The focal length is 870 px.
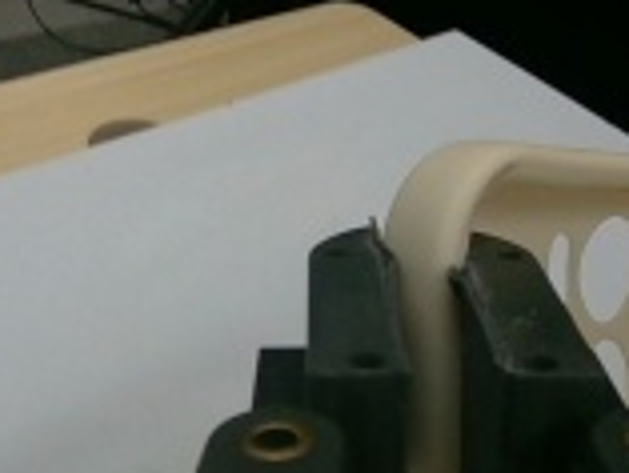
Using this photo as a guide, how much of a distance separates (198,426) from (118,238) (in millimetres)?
105

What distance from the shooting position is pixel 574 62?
114.2 centimetres

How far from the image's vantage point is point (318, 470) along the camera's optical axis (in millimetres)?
68

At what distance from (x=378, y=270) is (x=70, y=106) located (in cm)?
41.4

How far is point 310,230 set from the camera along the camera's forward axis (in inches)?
16.02

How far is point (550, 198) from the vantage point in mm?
152

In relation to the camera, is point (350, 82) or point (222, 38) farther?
point (222, 38)

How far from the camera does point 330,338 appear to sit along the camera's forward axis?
8.6cm

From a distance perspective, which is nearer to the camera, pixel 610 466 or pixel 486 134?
pixel 610 466

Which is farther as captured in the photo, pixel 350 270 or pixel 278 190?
pixel 278 190

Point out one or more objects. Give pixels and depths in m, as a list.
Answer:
- thin beige wall (438, 366): 0.102 m

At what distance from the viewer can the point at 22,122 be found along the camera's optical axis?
467mm

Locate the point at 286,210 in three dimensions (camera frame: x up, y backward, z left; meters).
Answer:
(0.012, -0.416, 0.013)

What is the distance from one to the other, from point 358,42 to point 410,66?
0.072 m

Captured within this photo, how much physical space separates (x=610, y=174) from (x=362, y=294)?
0.080m

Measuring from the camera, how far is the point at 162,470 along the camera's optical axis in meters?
0.298

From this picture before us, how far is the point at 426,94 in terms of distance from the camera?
51.8 cm

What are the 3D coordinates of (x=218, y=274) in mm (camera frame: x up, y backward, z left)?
(-16, -375, 41)
